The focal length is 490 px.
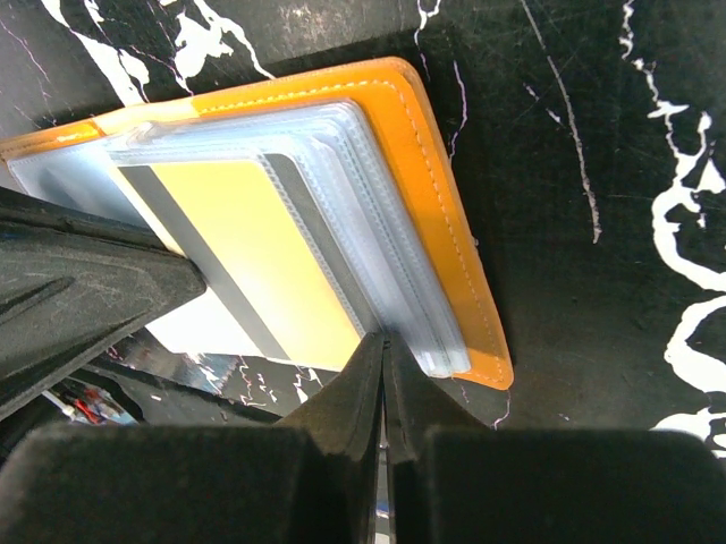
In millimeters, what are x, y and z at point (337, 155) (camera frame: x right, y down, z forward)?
(-5, -23, 98)

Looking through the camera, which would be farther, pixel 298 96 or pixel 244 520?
pixel 298 96

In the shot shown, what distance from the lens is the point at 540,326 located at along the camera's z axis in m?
0.129

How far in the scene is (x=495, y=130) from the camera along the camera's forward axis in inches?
3.76

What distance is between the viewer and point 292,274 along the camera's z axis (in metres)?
0.135

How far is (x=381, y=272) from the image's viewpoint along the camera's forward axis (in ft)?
0.397

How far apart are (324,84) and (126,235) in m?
0.085

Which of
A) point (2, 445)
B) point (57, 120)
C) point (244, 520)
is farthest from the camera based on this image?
point (2, 445)

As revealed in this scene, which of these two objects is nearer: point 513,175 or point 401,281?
point 513,175

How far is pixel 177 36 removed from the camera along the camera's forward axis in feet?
0.372

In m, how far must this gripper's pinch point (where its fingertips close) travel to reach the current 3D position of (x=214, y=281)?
0.055

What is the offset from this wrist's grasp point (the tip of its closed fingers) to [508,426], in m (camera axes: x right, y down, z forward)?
(0.048, 0.037, 0.029)

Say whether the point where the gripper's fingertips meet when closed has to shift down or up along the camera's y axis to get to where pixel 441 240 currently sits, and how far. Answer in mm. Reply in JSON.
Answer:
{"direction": "up", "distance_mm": 28}

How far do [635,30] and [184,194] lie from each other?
10.4 centimetres

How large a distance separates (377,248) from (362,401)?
38mm

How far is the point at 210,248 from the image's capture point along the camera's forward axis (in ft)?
0.465

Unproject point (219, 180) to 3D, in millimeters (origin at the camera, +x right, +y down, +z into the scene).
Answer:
(-33, -21, 117)

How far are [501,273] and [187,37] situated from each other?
0.301 feet

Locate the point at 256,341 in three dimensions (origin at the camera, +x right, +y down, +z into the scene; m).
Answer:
(-0.037, 0.025, 0.176)

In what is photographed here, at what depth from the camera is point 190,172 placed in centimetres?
11.9

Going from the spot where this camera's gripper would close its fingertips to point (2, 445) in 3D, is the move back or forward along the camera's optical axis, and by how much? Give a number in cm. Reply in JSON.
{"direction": "forward", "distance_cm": 23.7}

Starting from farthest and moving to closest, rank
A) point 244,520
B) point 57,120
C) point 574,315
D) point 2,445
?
point 2,445, point 57,120, point 574,315, point 244,520

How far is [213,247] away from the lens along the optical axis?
0.462 ft

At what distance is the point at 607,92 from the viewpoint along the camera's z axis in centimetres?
8.1

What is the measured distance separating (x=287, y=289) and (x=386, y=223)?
0.144ft
